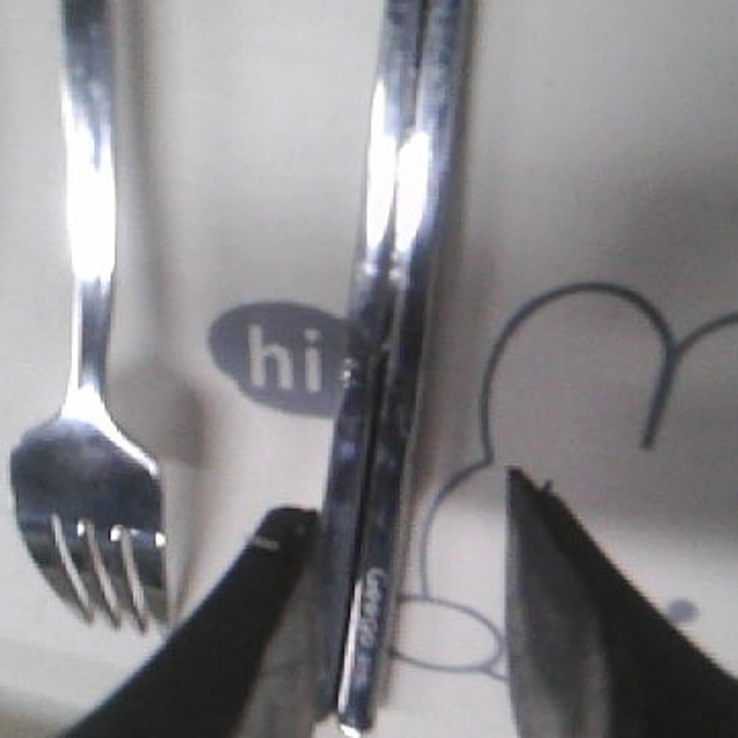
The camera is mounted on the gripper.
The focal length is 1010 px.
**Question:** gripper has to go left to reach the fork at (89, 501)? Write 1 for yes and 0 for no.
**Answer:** 1

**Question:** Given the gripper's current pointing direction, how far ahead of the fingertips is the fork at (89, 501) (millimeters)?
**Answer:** Approx. 29 mm.

